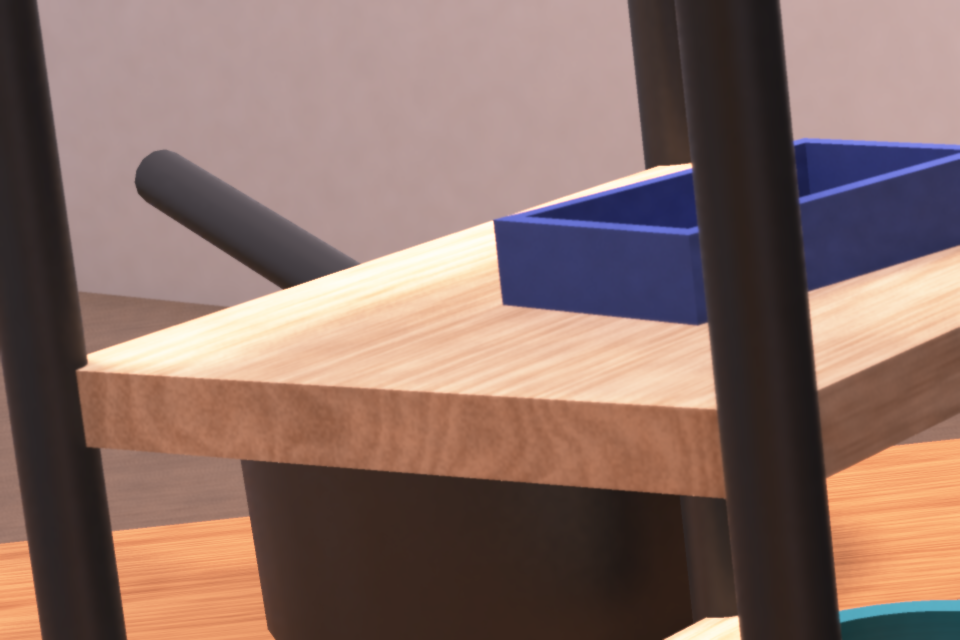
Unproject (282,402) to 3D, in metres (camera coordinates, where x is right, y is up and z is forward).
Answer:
(-0.042, -0.017, 0.695)

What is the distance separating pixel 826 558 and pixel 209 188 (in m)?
0.619

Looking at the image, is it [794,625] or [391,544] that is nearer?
[794,625]

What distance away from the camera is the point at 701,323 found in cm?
70.3

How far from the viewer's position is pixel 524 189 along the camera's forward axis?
4383 millimetres

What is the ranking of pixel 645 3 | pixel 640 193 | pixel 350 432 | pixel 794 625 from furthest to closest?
pixel 645 3 → pixel 640 193 → pixel 350 432 → pixel 794 625

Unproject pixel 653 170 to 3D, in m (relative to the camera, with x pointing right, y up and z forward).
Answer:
(0.048, 0.042, 0.914)

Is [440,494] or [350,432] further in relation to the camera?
[440,494]

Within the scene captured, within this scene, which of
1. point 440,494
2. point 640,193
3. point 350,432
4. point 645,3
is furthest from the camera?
point 440,494

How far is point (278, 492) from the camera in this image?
1006 mm

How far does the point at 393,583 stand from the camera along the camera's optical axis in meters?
0.982

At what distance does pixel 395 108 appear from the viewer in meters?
4.538

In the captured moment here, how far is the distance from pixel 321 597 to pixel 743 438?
407 millimetres

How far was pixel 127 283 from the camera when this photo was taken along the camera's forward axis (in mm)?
5089

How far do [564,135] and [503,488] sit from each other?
10.994 feet

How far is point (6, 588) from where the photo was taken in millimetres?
1135

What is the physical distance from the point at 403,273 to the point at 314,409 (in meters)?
0.118

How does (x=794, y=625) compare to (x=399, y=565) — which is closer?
(x=794, y=625)

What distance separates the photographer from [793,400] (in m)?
0.609

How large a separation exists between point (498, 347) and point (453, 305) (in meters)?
0.053

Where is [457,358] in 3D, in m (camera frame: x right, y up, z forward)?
(-0.005, -0.008, 0.698)

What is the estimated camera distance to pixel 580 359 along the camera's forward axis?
68.3 centimetres

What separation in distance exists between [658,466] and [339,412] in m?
0.081
